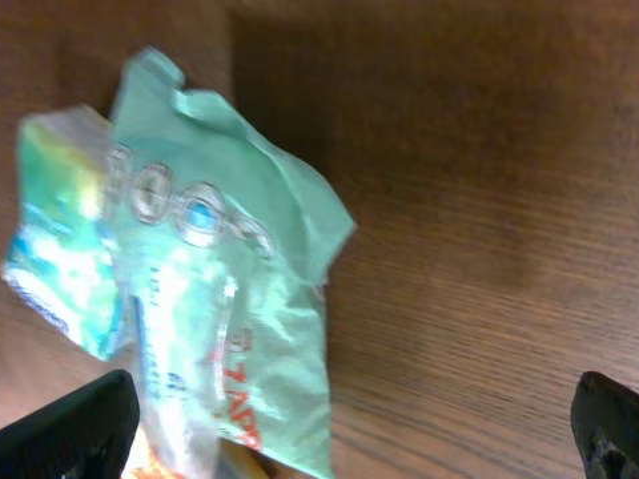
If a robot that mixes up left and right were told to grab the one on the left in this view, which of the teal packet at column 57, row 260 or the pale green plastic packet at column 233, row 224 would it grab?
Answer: the pale green plastic packet
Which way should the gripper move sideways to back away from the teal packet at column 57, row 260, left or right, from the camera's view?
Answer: right
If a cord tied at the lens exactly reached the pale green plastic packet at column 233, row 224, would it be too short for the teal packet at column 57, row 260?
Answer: yes
